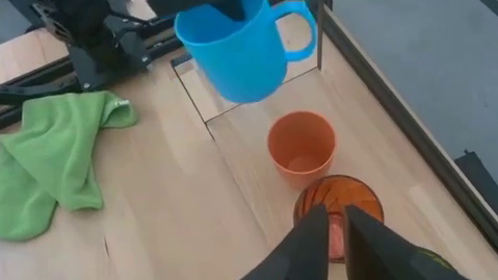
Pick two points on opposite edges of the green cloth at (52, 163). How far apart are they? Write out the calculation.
Real span ≈ 24.7 cm
Edges: (22, 240), (81, 94)
Apparent span = sqrt((81 - 22)^2 + (240 - 94)^2) = 157 px
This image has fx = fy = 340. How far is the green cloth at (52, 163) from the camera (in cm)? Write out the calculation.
Distance = focal length * real span / apparent span = 340 * 24.7 / 157 = 53.5 cm
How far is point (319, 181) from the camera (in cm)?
34.9
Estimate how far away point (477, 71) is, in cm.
160.3
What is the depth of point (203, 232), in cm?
49.7
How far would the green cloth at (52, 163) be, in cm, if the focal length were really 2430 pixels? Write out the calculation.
Distance = focal length * real span / apparent span = 2430 * 24.7 / 157 = 382.3 cm
